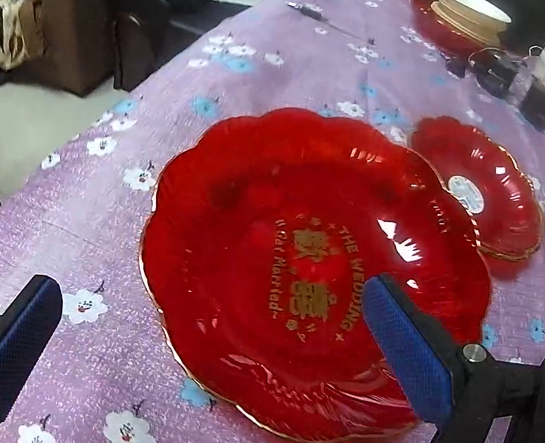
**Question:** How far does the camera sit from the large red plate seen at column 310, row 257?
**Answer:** 0.221 metres

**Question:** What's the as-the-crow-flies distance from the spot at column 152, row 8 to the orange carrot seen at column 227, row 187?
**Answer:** I can't tell, because I don't see any orange carrot.

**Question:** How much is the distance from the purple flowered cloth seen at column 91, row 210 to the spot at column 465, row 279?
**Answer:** 0.233 metres

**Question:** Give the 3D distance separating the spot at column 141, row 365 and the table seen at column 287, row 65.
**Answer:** 0.303 metres

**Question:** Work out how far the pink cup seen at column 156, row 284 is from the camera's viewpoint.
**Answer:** This image doesn't seem to have a pink cup in it.

